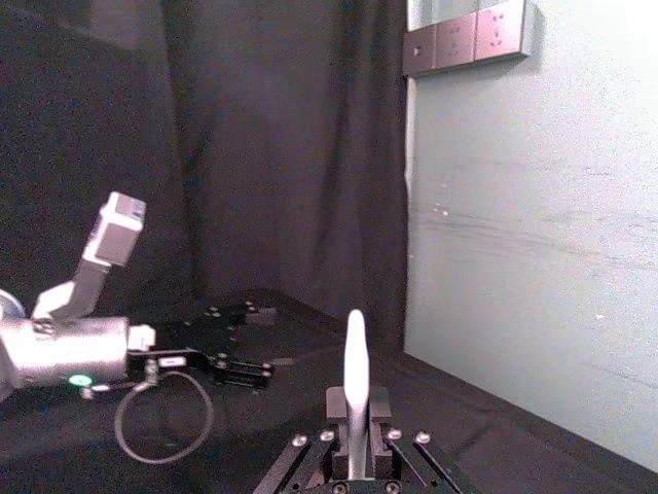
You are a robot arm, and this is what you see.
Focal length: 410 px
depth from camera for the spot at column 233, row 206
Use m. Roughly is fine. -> 0.88 m.
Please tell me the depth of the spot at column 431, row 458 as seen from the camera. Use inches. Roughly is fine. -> 5 in.
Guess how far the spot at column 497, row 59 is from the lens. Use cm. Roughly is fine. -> 74 cm.
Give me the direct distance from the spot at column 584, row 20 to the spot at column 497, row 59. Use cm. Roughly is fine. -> 14 cm.
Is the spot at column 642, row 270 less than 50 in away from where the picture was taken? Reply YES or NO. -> YES.
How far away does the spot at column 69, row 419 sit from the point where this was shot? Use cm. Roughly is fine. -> 47 cm.
